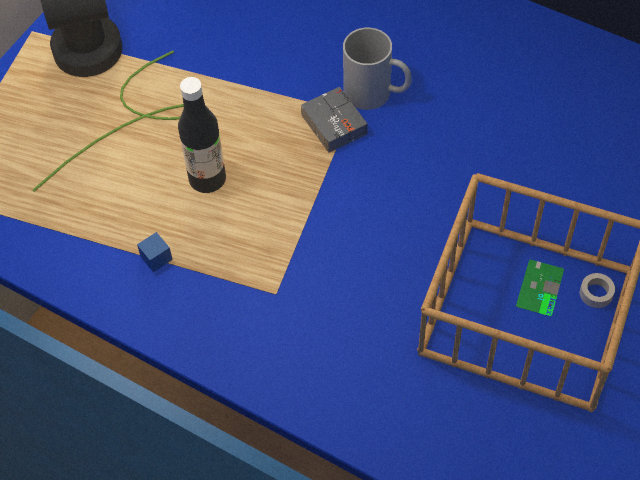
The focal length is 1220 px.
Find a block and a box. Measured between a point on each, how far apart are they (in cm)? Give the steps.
Block: at (154, 252), depth ≈ 183.0 cm
Box: at (334, 119), depth ≈ 196.2 cm
Gap in the image plane ≈ 34.5 cm
Depth gap = 196.2 − 183.0 = 13.2 cm
Straight-line distance = √(gap in the image plane² + depth gap²) = √(34.5² + 13.2²) = 36.9 cm
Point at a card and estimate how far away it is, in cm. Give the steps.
Location: (540, 287)
Opposite edges: (523, 283), (557, 292)
Span in pixels = √((557 − 523)² + (292 − 283)²) = 35 px
Physical span ≈ 5.3 cm
Distance from the camera = focal length × physical span / span in pixels = 1220 × 5.3 / 35 = 184.7 cm
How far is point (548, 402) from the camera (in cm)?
172.6
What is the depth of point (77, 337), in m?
2.837
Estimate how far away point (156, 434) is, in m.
1.541
